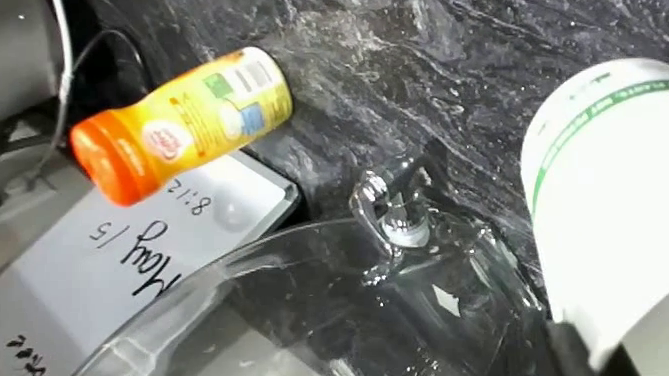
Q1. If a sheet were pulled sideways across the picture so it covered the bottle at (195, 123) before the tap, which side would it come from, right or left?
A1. left

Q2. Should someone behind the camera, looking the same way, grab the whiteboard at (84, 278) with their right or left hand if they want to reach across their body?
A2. right

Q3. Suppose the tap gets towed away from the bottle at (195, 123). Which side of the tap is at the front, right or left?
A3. right

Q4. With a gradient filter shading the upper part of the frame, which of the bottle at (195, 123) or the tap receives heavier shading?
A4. the bottle

